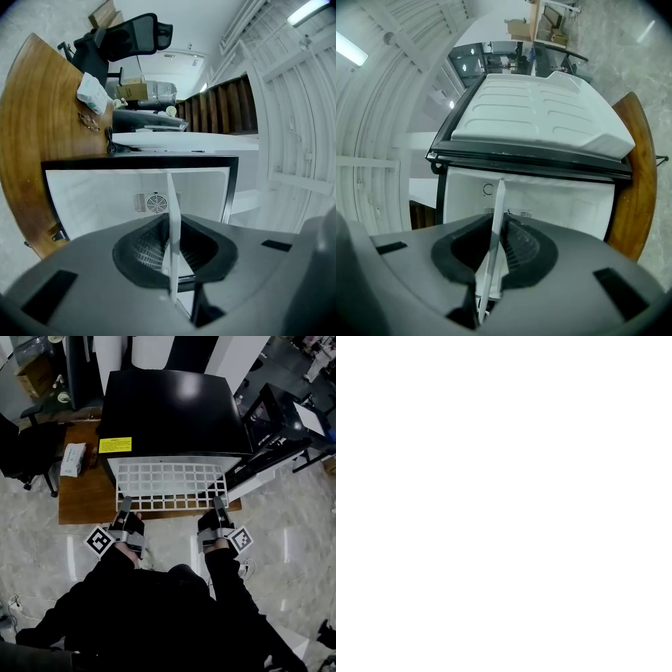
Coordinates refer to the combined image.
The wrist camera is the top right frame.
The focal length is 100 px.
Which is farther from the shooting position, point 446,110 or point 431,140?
point 446,110

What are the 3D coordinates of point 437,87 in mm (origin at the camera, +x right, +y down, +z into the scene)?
(-3442, -4347, 3776)

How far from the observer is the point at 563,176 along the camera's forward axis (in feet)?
0.59

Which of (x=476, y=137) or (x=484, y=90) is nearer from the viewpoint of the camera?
(x=476, y=137)

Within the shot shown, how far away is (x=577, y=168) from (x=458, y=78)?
803.6 centimetres

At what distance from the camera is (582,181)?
19.3 cm

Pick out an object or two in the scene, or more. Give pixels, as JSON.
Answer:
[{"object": "shelf", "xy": [496, 223]}]

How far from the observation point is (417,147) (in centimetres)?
107.5

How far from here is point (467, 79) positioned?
4.99 metres

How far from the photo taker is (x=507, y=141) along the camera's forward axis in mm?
159

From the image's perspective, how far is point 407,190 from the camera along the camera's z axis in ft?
4.06

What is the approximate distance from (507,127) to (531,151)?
0.07 m

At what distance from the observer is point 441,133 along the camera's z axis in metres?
0.17

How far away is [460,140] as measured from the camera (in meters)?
0.16

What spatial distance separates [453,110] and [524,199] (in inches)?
15.58

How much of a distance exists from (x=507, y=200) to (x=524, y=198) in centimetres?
7.6

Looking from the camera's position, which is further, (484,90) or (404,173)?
(404,173)

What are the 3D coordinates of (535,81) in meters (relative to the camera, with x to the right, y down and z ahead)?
(0.121, -0.313, 0.289)
